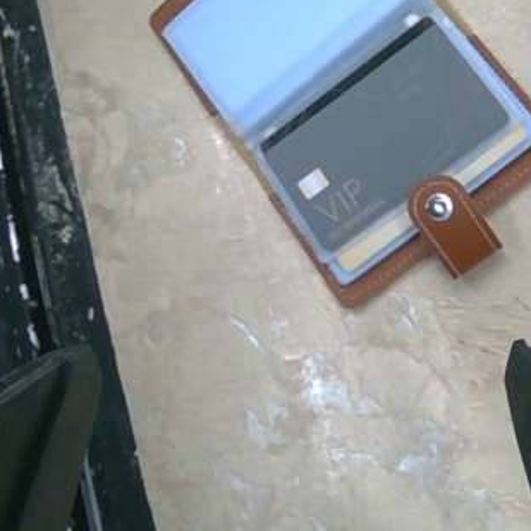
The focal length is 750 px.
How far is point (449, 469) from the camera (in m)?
0.27
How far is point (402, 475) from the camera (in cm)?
27.9
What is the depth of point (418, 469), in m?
0.28
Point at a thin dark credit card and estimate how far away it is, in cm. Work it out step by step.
Location: (408, 117)
Edges: (294, 204), (471, 67)
Size in the image = sqrt((471 - 294)**2 + (204 - 67)**2) = 224 px
Actual size ~ 8.6 cm
Depth = focal length * actual size / size in the image = 750 * 8.6 / 224 = 28.8 cm
